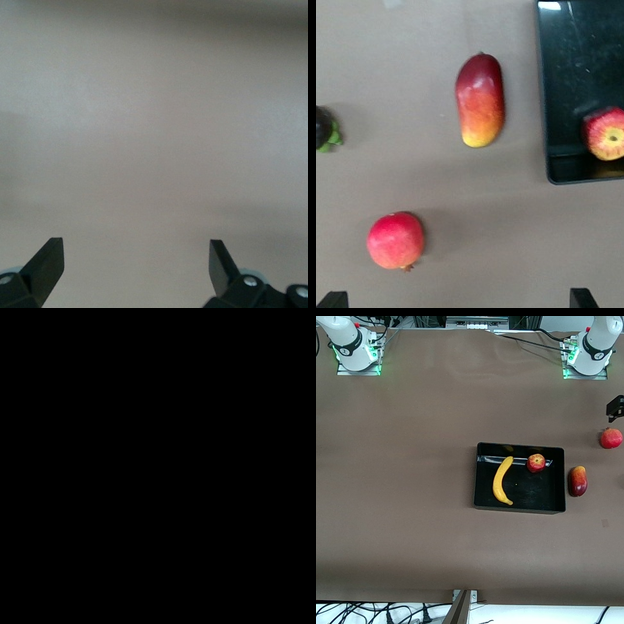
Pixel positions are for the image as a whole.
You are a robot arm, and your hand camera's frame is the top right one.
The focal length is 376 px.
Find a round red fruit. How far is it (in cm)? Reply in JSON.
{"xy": [395, 241], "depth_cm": 51.0}
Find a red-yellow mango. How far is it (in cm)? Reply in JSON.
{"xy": [480, 100], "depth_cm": 46.8}
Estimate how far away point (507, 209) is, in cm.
56.0
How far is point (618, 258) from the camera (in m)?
0.575
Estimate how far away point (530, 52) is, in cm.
50.8
